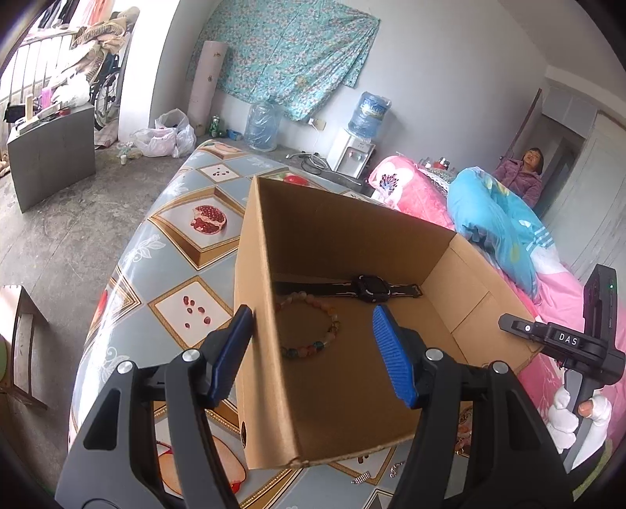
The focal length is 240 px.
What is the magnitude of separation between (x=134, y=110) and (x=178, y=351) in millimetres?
1738

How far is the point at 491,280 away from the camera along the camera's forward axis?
25.3 cm

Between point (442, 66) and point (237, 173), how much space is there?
2.205 meters

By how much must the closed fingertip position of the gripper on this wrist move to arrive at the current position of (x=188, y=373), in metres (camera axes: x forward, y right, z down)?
(-0.068, -0.041, 0.005)

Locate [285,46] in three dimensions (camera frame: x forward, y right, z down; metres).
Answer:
(1.385, -0.237, -1.609)

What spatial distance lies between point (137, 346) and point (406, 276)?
344 millimetres

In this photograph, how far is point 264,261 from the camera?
12.0 cm

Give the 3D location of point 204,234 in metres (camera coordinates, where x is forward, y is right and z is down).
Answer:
(0.284, -0.141, -0.019)

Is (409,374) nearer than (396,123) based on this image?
Yes

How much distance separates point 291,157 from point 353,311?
1829 mm

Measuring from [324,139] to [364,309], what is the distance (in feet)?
6.666

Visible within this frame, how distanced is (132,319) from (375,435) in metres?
0.242

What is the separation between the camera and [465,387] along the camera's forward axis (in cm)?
6.1

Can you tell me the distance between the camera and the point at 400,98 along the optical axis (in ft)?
5.630

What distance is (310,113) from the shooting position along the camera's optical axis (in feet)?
5.915

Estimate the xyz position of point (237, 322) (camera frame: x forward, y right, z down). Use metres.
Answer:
(0.098, -0.034, 0.032)

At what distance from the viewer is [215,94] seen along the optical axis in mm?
1582

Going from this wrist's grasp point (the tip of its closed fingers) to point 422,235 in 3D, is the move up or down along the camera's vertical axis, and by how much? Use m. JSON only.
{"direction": "up", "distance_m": 0.054}

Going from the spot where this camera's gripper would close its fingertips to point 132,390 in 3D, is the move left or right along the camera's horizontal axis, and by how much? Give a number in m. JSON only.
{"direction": "left", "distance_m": 0.057}

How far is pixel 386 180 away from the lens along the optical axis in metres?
0.856

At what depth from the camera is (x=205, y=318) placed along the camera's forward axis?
8.18 inches

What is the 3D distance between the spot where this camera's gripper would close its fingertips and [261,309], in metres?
0.035

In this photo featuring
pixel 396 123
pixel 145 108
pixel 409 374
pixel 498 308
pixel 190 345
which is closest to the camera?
pixel 409 374

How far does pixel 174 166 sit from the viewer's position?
122.0cm

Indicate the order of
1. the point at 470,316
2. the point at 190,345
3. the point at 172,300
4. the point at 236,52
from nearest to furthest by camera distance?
1. the point at 190,345
2. the point at 172,300
3. the point at 470,316
4. the point at 236,52

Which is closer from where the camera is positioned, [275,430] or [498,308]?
[275,430]

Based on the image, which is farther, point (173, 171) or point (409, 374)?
point (173, 171)
